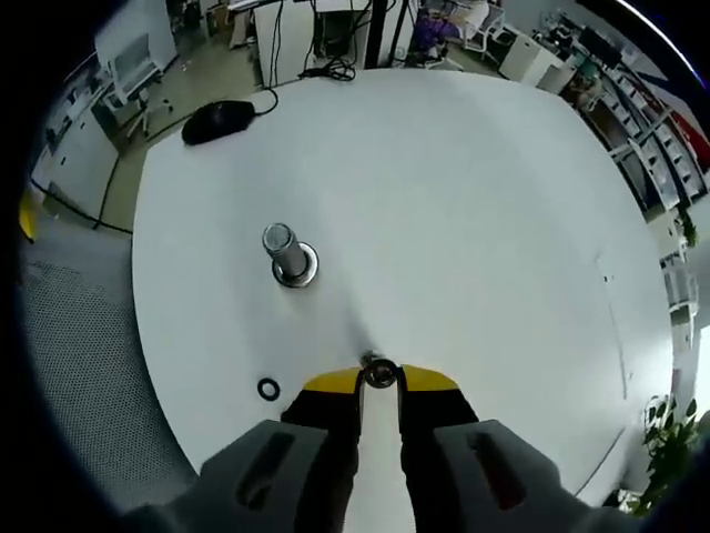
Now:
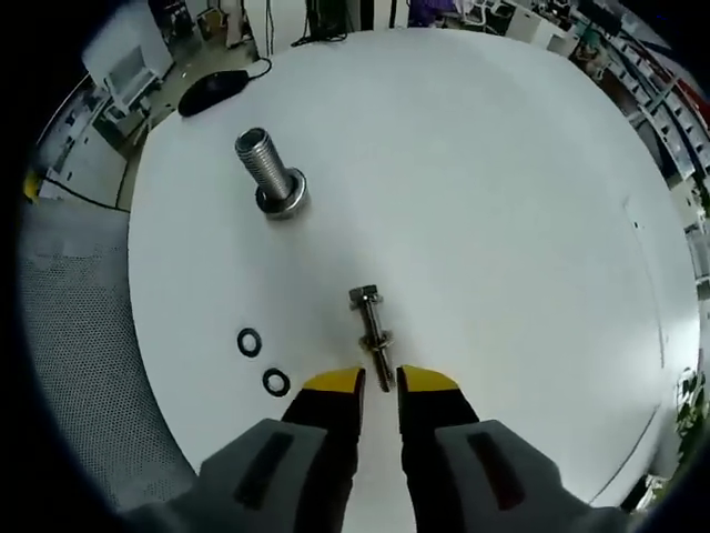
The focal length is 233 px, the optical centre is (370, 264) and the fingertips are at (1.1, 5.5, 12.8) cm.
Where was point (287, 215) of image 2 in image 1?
[299, 286]
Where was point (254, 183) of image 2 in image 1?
[271, 260]
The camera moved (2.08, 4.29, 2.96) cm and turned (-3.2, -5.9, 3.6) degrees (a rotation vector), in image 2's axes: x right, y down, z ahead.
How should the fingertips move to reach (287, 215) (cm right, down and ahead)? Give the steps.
Match in image 1: (299, 286)
Lens distortion: small
With the camera's turn undone = (299, 286) rotated by (3.2, 5.9, -3.6) degrees = (326, 276)
Disparity in y = 276 - 215 = 61 px
Pixels from centre = 276 - 264 = 12 px
Depth = (focal length × move down - pixels from centre × move ahead) / disparity = (233 × 4.29 - 12 × 2.96) / 61 = (999.57 - 35.52) / 61 = 964.05 / 61 = 15.8 cm
Right of the camera ≈ -6.0 cm
Down from the camera ≈ -3.5 cm
From the fingertips = (right, down, depth) - fingertips = (-6.0, -3.5, 15.8) - (1.1, 5.5, 12.8) = (-7.1, -9.0, 3.0) cm
Between the fingers? no
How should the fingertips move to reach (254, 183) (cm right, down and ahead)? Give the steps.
Match in image 1: (271, 260)
Lens distortion: too large to triangulate
Depth by eye ≈ 16.3 cm
Right of the camera ≈ -9.3 cm
Down from the camera ≈ -6.5 cm
From the fingertips = (right, down, depth) - fingertips = (-9.3, -6.5, 16.3) - (1.1, 5.5, 12.8) = (-10.4, -12.0, 3.5) cm
Between the fingers? no
